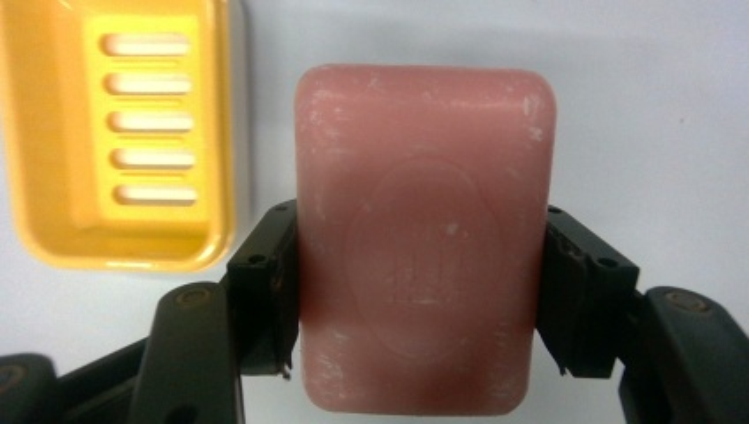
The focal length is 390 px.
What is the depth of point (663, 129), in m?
0.178
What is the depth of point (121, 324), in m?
0.208
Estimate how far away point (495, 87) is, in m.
0.065
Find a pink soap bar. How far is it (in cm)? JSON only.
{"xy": [424, 239], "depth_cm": 6.8}
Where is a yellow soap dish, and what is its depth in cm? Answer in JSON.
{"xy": [53, 133], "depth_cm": 17.0}
